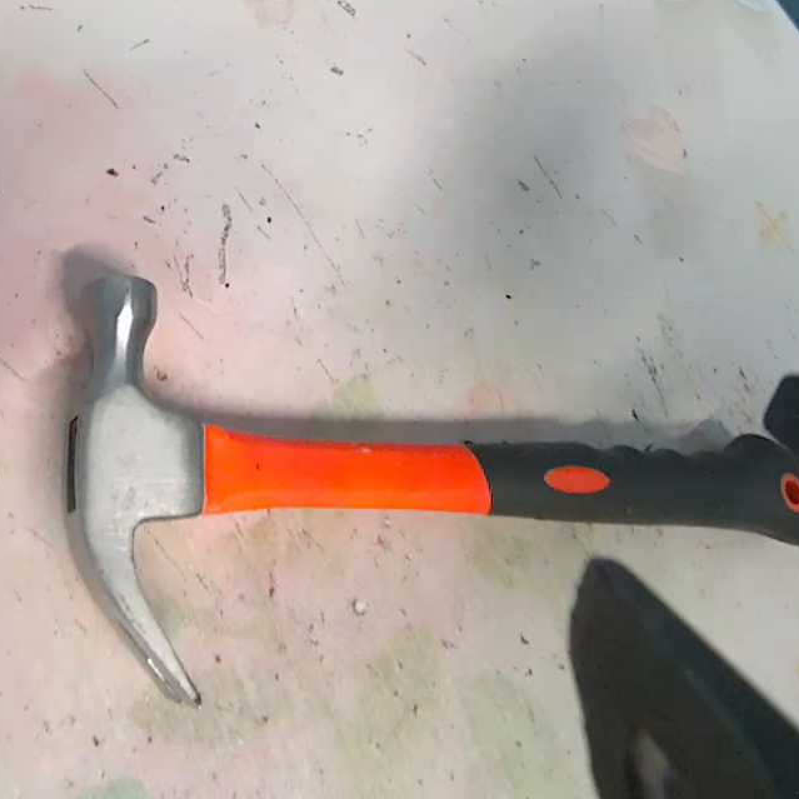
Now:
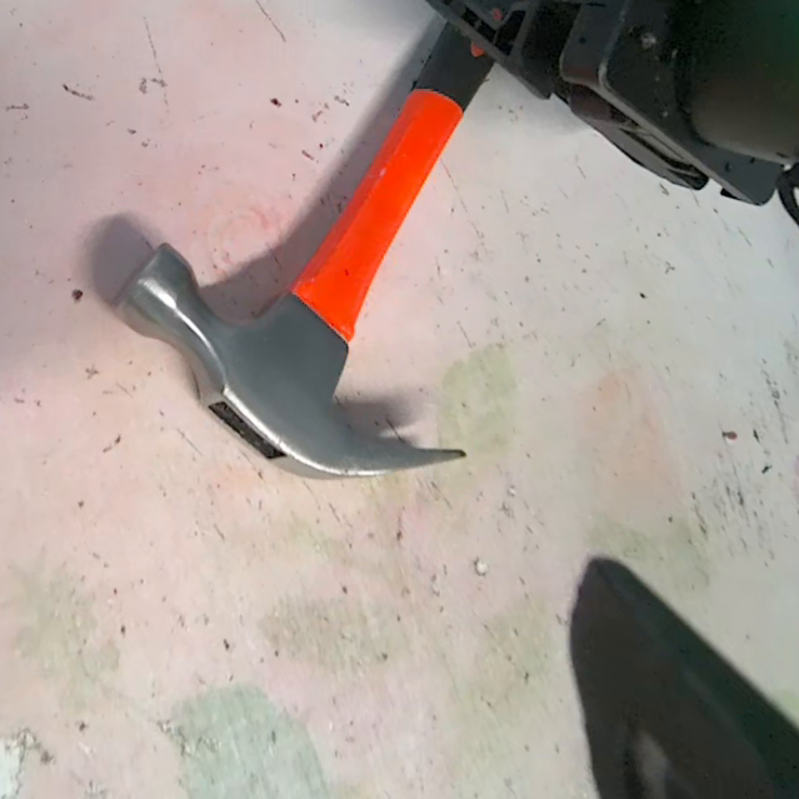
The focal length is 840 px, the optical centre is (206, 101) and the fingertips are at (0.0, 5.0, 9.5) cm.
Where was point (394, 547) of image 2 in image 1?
[267, 604]
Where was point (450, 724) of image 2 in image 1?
[338, 774]
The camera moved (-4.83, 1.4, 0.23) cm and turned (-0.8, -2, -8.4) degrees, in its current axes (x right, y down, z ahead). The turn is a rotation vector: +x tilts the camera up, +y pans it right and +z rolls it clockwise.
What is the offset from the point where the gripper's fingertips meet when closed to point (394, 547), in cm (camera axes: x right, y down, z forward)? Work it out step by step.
Match in image 1: (267, 604)
Lens distortion: small
Without the rotation = (267, 604) rotated by (0.8, 2, 8.4) degrees = (223, 595)
Disparity in x = 223 - 394 = -171 px
Pixels from centre = 223 - 206 = 17 px
Depth = (focal length · move right - pixels from centre · move ahead) / disparity = (840 · (-4.83) - 17 · 0.23) / (-171) = (-4057.2 - 3.91) / (-171) = -4061.11 / (-171) = 23.7 cm
Right of the camera ≈ 5.3 cm
Down from the camera ≈ 11.7 cm
From the fingertips = (right, down, depth) - fingertips = (5.3, 11.7, 23.7) - (0.0, 5.0, 9.5) = (5.3, 6.7, 14.2) cm
Would the fingertips close on that exact spot? no
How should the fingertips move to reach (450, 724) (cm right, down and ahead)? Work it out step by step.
Match in image 1: (338, 774)
Lens distortion: small
Without the rotation = (338, 774) rotated by (0.8, 2, 8.4) degrees = (268, 772)
Disparity in x = 268 - 450 = -182 px
Pixels from centre = 268 - 206 = 62 px
Depth = (focal length · move right - pixels from centre · move ahead) / disparity = (840 · (-4.83) - 62 · 0.23) / (-182) = (-4057.2 - 14.26) / (-182) = -4071.46 / (-182) = 22.4 cm
Right of the camera ≈ 6.6 cm
Down from the camera ≈ 15.5 cm
From the fingertips = (right, down, depth) - fingertips = (6.6, 15.5, 22.4) - (0.0, 5.0, 9.5) = (6.6, 10.5, 12.9) cm
Would the fingertips close on that exact spot? no
